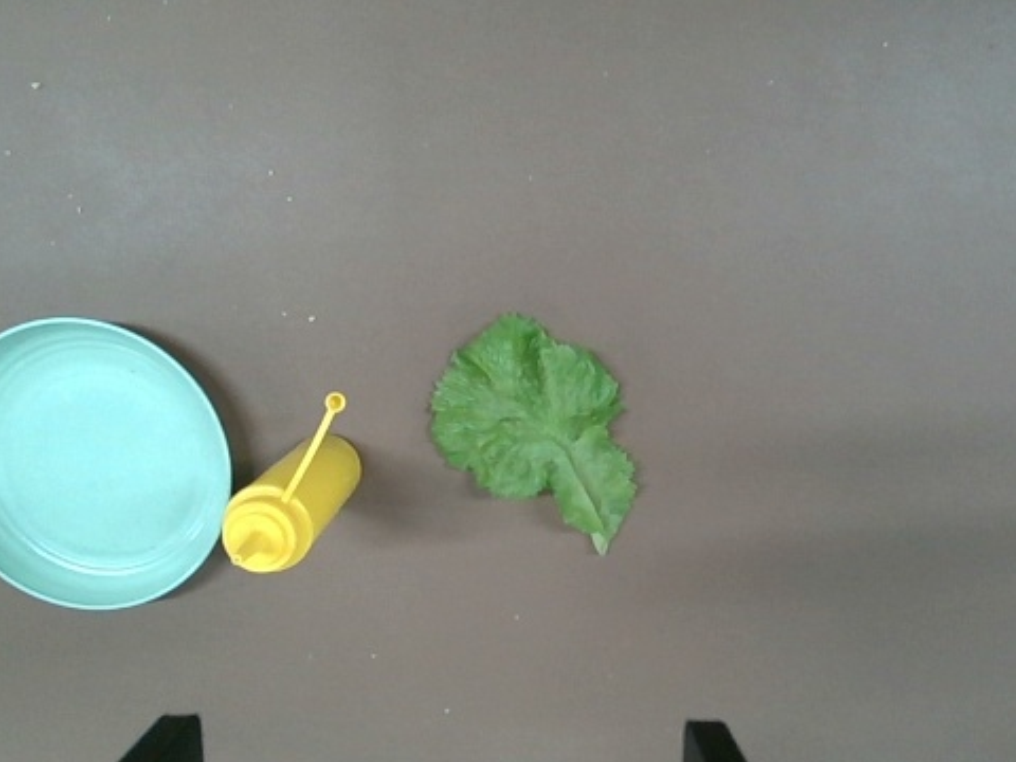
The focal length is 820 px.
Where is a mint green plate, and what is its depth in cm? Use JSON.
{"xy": [83, 458], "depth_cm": 55.6}
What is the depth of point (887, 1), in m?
0.494
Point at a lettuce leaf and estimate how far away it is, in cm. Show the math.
Pixel: (525, 405)
Edges: (446, 370), (633, 474)
Size in pixels = √((633 − 446)² + (474 − 370)²) = 214 px
Actual size ≈ 14.2 cm
Depth = focal length × actual size / size in pixels = 820 × 14.2 / 214 = 54.4 cm
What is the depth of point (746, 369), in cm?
54.1
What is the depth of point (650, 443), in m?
0.552
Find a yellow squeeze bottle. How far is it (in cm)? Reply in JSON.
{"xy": [276, 517], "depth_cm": 40.9}
